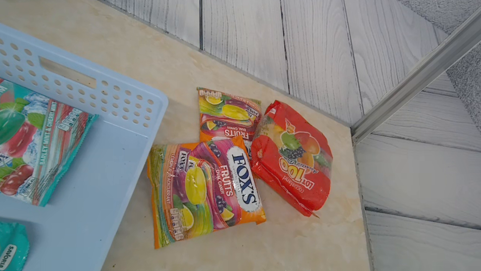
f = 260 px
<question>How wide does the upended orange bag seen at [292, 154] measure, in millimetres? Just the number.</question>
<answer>146</answer>
